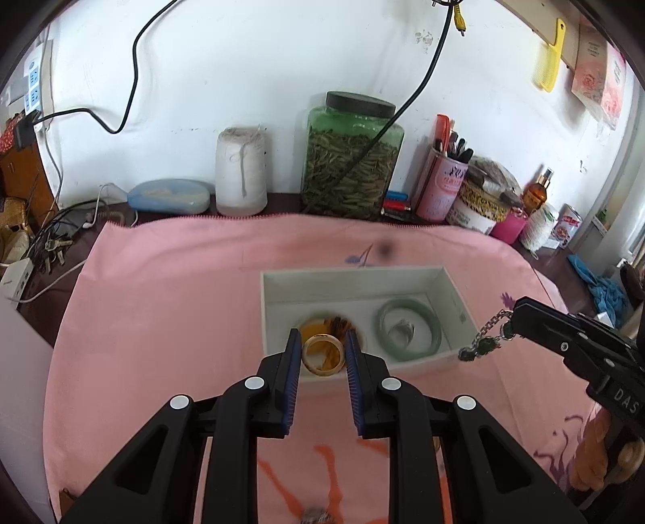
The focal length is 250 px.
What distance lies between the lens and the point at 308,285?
22.3 cm

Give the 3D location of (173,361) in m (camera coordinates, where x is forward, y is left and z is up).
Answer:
(0.179, 0.130, -0.076)

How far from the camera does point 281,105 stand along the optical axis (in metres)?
0.275

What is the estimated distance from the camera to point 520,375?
0.206m

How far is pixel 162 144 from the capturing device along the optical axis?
0.912ft

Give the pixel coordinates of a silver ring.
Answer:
[317, 516]

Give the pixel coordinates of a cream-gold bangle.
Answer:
(324, 356)

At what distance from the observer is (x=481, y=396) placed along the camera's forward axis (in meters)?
0.191

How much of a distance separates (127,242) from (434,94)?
18.45 inches

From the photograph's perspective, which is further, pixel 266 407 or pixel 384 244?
pixel 384 244

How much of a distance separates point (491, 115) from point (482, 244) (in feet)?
0.766

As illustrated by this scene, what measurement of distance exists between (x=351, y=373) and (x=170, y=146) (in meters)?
0.386

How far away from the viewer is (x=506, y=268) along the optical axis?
0.334 meters

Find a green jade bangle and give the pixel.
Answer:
(408, 331)

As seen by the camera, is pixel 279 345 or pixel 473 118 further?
pixel 473 118

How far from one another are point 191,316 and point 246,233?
10.8cm

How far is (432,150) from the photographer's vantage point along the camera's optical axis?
31.7 centimetres

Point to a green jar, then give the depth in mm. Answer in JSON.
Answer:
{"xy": [350, 157], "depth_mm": 265}

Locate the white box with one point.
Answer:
(455,286)

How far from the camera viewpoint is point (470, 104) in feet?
0.903

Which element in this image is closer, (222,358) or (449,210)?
(222,358)

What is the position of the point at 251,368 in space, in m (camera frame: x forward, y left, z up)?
(0.190, 0.060, -0.078)
